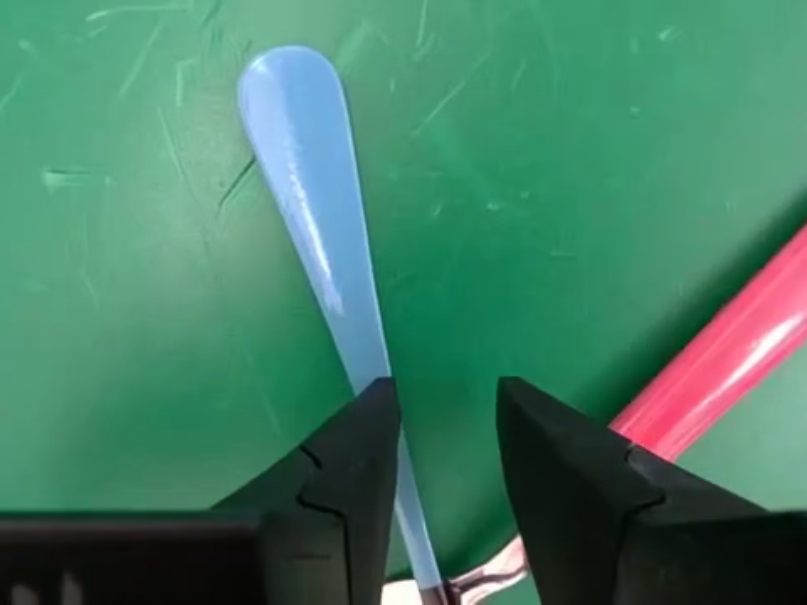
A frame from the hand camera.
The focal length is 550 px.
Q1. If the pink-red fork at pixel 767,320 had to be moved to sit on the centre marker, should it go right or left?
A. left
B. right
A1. A

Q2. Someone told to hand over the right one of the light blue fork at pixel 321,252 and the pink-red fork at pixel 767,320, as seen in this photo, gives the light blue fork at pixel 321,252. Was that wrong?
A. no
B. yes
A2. B

